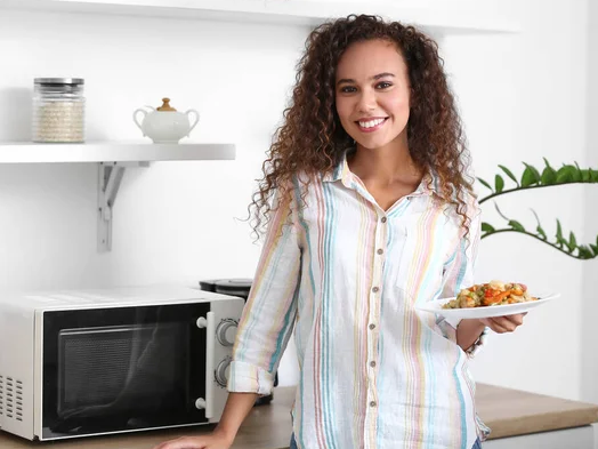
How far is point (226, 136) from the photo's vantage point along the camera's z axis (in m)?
2.60

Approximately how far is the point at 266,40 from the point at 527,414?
104 cm

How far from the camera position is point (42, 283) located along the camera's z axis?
242cm

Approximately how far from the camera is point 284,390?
101 inches

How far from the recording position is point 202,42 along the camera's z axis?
2.55 metres

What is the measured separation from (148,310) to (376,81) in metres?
0.63

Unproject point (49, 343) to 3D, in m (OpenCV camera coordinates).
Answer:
(-0.45, 0.22, 2.06)

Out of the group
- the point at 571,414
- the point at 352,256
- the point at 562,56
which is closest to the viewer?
the point at 352,256

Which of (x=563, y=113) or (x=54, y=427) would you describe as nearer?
(x=54, y=427)

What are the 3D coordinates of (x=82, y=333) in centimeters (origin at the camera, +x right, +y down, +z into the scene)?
(-40, 20, 210)

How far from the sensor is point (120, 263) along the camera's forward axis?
250cm

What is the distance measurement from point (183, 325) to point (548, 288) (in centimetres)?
133

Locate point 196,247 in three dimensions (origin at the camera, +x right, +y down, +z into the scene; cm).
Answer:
(-23, 5, 260)

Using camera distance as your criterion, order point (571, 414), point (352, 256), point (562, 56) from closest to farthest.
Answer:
point (352, 256) → point (571, 414) → point (562, 56)

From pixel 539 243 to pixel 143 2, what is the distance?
1395 millimetres

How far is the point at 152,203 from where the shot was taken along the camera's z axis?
253 centimetres

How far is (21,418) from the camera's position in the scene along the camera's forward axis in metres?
2.10

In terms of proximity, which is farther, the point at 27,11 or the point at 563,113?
the point at 563,113

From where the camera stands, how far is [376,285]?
1908 millimetres

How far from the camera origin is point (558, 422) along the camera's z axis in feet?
7.58

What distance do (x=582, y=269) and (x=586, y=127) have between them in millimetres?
401

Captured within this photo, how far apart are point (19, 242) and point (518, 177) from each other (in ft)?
4.39

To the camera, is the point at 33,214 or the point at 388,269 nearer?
the point at 388,269
